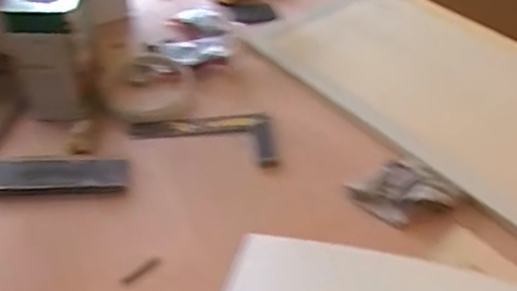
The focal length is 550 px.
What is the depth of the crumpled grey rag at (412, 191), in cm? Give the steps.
Endpoints: (346, 185), (464, 196)
Real size ≈ 18.5 cm
Size in pixels = √((464 - 346)² + (196 - 185)²) = 119 px
Distance from the camera = focal length × real size / size in pixels = 550 × 18.5 / 119 = 85.5 cm
